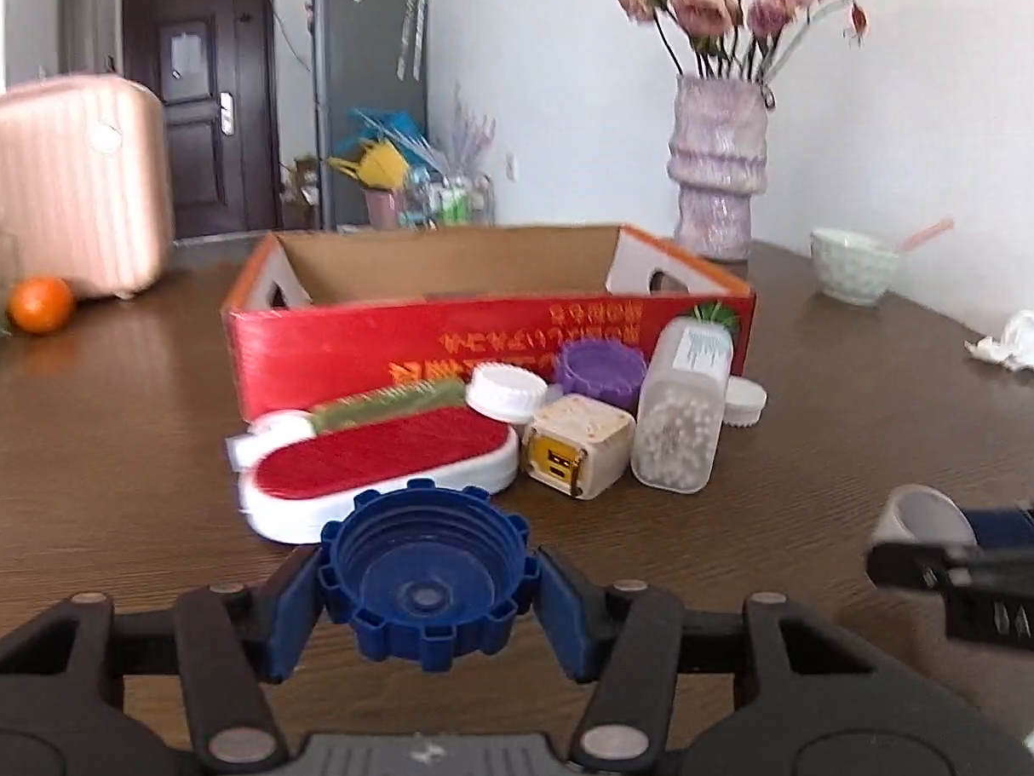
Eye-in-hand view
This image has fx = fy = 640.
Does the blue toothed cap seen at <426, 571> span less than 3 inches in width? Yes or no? yes
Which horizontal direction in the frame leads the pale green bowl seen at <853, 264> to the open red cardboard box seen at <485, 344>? left
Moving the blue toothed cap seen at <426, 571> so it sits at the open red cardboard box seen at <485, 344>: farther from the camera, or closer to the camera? farther
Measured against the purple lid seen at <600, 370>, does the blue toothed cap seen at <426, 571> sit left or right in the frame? left
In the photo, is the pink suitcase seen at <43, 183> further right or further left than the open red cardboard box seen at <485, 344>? left
